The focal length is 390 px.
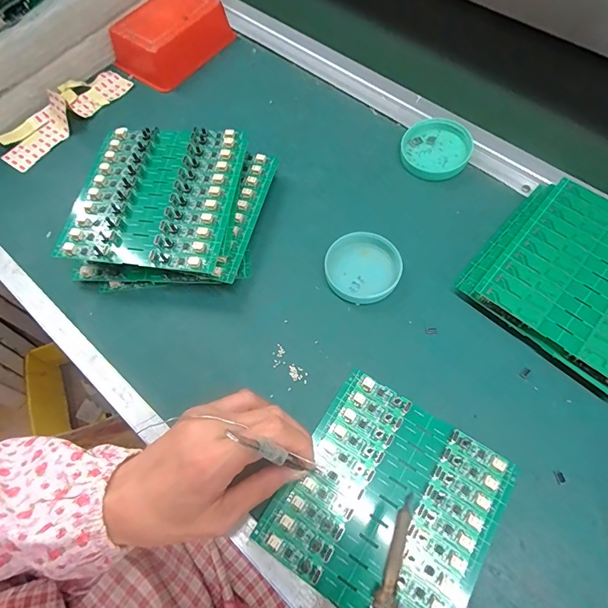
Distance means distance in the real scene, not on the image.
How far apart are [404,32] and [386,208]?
0.30 meters

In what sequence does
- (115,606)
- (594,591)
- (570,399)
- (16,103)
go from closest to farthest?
(594,591), (570,399), (115,606), (16,103)

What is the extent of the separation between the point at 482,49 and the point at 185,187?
416mm

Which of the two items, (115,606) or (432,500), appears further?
(115,606)

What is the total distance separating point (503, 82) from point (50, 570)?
0.65m

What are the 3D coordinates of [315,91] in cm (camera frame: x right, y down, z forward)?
(1.3, -24.1, 44.1)

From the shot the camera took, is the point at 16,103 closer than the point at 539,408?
No

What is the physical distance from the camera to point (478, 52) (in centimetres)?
48.7

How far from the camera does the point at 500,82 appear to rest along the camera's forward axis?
49.4 cm

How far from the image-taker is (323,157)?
0.40 meters

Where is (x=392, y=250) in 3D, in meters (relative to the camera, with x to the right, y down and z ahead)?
(0.078, -0.047, 0.341)

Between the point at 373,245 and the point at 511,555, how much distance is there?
247mm

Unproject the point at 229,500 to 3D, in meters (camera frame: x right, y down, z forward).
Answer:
(-0.045, 0.120, 0.233)

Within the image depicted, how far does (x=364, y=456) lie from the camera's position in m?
0.28

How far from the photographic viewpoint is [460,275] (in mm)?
336

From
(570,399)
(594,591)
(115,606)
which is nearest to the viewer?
(594,591)

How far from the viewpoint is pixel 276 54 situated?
46.8cm

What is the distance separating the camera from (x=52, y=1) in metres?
0.41

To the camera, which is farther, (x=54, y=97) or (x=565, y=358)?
(x=54, y=97)

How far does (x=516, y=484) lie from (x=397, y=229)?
0.728 ft

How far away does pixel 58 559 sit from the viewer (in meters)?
0.22

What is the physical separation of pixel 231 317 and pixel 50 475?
0.17 m

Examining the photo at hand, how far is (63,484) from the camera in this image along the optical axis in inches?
9.41
